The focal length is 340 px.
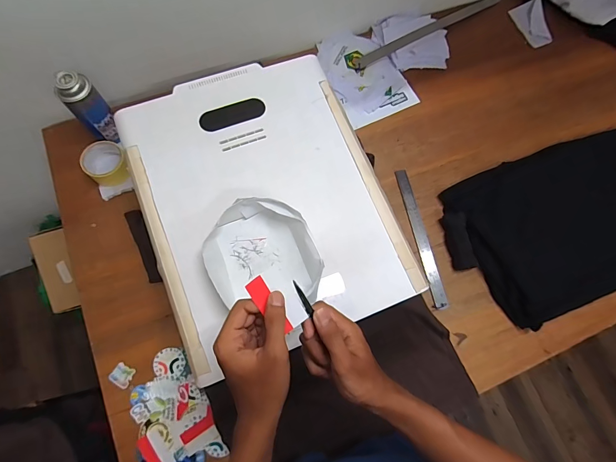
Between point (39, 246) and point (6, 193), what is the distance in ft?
2.47

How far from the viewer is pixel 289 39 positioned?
1.00 metres

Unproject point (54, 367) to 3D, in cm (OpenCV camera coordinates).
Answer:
(-104.1, 55.8, 140.7)

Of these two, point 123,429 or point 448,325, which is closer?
point 123,429

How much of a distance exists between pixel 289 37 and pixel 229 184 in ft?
2.09

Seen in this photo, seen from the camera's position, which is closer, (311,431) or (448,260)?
(311,431)

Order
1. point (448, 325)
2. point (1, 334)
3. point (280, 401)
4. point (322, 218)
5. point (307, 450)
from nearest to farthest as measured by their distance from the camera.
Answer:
point (280, 401)
point (322, 218)
point (307, 450)
point (448, 325)
point (1, 334)

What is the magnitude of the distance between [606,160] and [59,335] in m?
1.95

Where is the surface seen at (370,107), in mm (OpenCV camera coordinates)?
(155, -309, 856)

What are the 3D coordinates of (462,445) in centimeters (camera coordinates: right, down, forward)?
(16.5, 22.9, 36.7)

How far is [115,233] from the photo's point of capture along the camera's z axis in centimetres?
73.5

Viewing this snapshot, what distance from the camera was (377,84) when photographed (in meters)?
0.86

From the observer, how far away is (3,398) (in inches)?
52.56

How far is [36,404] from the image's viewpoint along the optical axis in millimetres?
835

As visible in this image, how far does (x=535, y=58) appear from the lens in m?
0.95

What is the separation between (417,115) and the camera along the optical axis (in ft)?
2.82

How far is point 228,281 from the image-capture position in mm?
552

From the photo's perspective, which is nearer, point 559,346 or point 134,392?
point 134,392

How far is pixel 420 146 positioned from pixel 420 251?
0.859 feet

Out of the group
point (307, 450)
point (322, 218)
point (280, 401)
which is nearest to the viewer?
point (280, 401)

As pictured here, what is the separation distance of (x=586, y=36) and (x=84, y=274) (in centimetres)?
139.6

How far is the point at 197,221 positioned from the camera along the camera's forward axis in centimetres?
57.6

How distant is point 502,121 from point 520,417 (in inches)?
49.70
